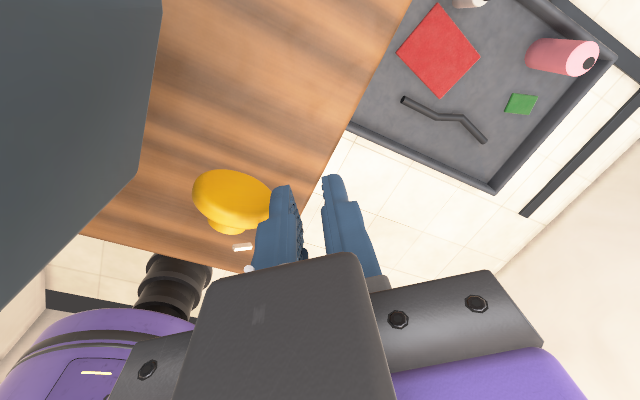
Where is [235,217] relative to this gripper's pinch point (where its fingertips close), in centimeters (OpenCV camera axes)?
(-4.2, 0.9, 0.0)

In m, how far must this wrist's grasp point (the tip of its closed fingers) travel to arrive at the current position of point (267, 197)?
0.040

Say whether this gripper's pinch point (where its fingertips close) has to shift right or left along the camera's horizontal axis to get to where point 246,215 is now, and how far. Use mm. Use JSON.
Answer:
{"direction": "left", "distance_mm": 37}

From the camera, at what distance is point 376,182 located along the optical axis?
53.13 inches

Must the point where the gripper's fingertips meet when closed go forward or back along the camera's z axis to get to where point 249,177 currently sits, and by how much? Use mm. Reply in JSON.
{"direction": "forward", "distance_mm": 37}

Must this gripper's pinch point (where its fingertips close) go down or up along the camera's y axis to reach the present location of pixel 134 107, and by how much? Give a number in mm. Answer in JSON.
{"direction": "up", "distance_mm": 46}

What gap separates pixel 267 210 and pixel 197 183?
4.3cm

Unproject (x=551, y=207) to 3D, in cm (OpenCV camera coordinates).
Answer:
(124.9, 4.0, 152.8)

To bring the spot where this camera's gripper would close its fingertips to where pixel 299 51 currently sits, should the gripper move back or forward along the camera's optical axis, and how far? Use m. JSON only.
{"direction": "forward", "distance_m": 0.080}

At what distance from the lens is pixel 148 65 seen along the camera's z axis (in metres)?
0.138

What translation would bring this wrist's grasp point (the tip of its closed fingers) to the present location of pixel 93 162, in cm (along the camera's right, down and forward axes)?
(-9.0, -1.6, -4.0)

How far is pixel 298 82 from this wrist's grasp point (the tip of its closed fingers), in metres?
0.141

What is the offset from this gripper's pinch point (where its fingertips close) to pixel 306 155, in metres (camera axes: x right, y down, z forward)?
(-0.009, -0.046, 0.131)

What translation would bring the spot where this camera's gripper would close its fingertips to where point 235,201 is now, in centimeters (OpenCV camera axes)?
(-4.5, 0.0, 0.8)

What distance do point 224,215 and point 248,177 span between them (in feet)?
0.150

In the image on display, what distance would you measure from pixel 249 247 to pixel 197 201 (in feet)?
0.223

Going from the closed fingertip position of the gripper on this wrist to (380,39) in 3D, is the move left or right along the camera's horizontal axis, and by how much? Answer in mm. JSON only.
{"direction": "right", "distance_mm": 56}

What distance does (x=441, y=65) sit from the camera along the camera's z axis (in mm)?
1067

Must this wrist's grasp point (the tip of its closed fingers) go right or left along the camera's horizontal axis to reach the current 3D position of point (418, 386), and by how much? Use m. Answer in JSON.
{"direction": "right", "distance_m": 0.023}

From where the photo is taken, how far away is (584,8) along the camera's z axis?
1031mm
